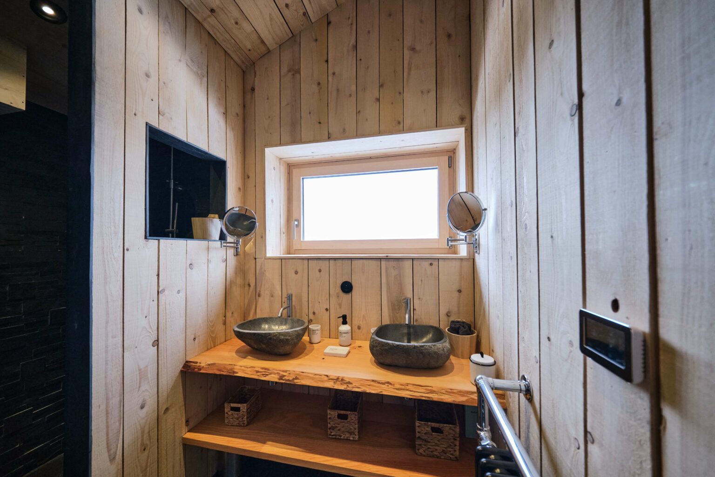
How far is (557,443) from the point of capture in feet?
1.73

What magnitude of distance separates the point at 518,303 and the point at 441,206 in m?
0.98

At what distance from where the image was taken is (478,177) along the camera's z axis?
1.23 meters

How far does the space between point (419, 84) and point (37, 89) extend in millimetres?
2216

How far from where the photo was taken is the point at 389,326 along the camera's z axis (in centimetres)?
134

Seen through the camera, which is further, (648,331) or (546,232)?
(546,232)

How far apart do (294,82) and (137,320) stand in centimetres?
153

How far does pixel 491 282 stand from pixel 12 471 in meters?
2.58

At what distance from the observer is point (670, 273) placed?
0.30 meters

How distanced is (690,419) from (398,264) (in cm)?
118

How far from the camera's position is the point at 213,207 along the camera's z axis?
59.2 inches

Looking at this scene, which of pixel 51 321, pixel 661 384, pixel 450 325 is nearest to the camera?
pixel 661 384

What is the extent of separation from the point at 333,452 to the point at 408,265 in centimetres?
94

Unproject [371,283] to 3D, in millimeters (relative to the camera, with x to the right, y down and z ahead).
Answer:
(82, 268, 1470)

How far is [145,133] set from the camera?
3.45 ft

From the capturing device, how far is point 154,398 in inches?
41.9

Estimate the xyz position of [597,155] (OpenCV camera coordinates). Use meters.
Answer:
(0.40, -0.14, 0.41)

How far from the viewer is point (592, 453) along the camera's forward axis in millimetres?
422

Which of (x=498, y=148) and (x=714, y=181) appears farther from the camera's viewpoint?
(x=498, y=148)

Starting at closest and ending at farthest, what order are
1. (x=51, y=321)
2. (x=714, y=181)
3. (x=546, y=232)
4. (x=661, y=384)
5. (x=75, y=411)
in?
1. (x=714, y=181)
2. (x=661, y=384)
3. (x=546, y=232)
4. (x=75, y=411)
5. (x=51, y=321)

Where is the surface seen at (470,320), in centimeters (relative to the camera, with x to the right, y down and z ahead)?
(62, 45, 135)

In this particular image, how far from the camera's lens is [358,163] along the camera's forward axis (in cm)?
177

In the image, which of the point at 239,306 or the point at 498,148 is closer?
the point at 498,148
